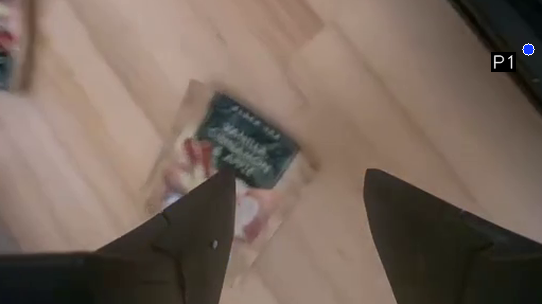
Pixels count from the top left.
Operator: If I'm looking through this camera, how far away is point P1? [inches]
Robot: Approximately 4.2 inches
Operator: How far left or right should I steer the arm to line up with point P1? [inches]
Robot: Right 2.7 inches
